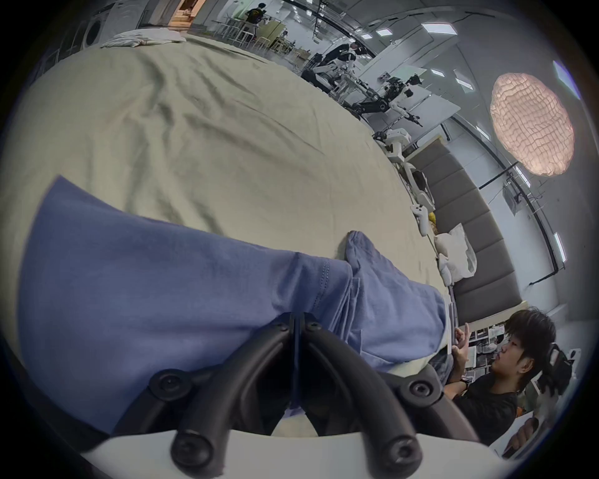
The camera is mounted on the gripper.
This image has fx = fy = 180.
**Question:** What is the distance between the camera and the surface at (x=368, y=323)?
**Answer:** 14.5 cm

**Question:** Which object has the greater depth, the surface at (x=365, y=129) or the surface at (x=181, y=235)?
**Answer:** the surface at (x=365, y=129)

**Question:** Does the surface at (x=310, y=179) lie farther from the camera than the surface at (x=432, y=213)?
**Answer:** no

**Question:** Tell me: the surface at (x=223, y=342) or the surface at (x=383, y=127), which is nearer the camera?
**Answer:** the surface at (x=223, y=342)

**Question:** How far is the surface at (x=310, y=179) from the surface at (x=383, y=127)?
**Answer:** 388.8 cm

